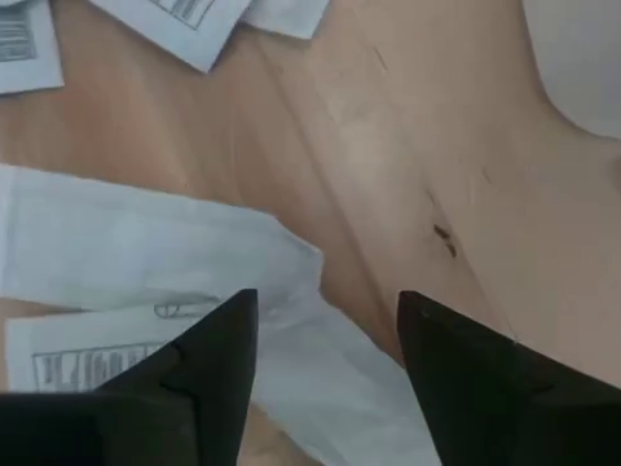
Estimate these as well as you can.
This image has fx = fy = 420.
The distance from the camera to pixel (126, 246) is 4.3 inches.
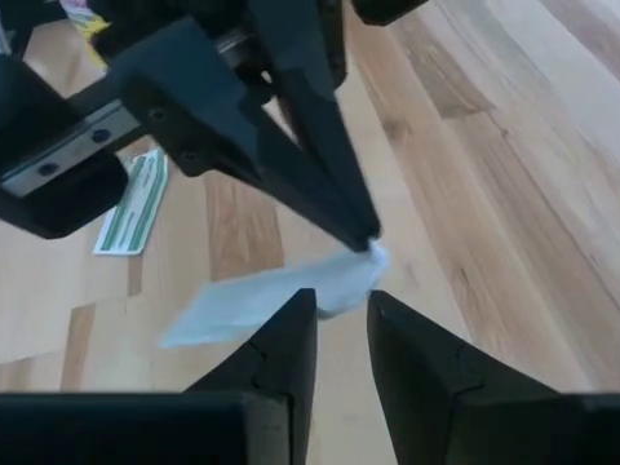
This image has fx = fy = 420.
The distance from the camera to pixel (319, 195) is 4.8 inches.
